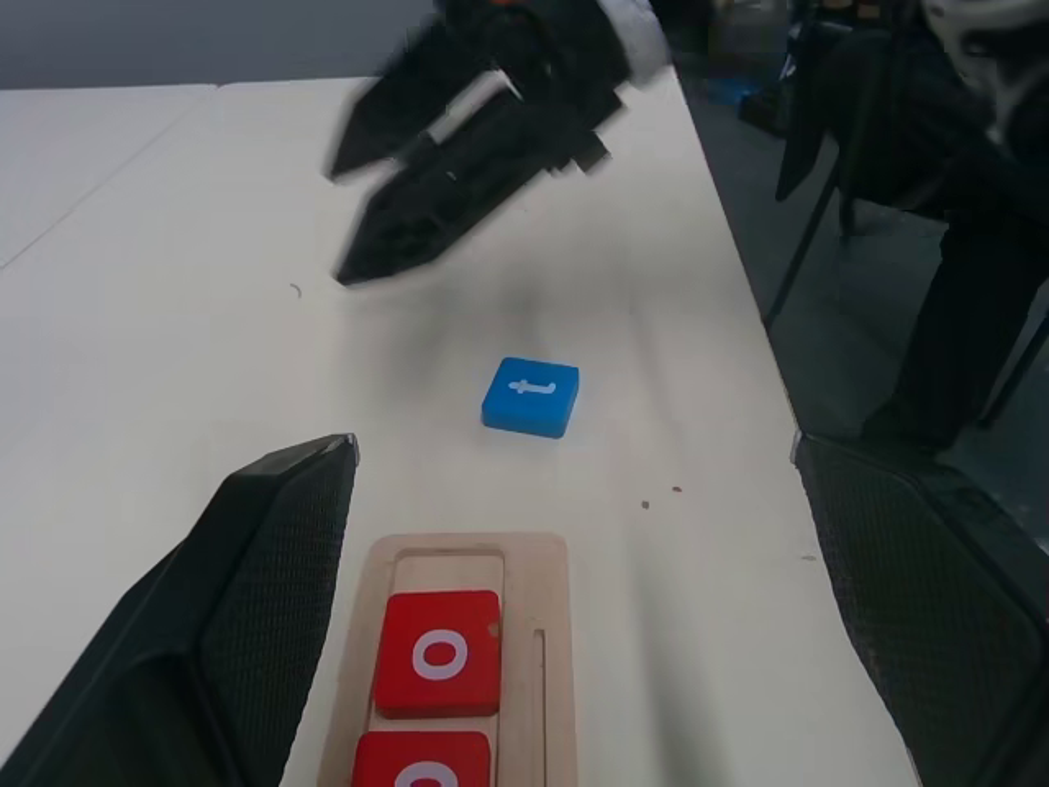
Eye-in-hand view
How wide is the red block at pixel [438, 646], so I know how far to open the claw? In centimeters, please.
3.1 centimeters.

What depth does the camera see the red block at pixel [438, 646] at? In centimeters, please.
16.6 centimeters.

